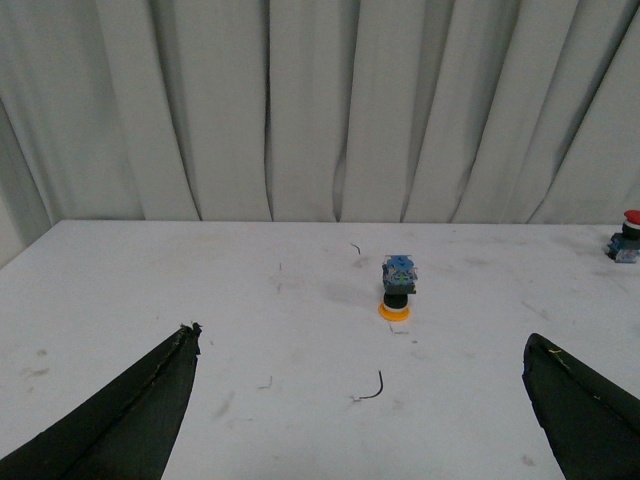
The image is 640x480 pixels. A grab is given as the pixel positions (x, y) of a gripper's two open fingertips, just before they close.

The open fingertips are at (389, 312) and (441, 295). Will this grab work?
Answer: No

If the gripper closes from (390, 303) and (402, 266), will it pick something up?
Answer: Yes

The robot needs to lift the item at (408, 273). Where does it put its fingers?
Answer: [[373, 284], [421, 283]]

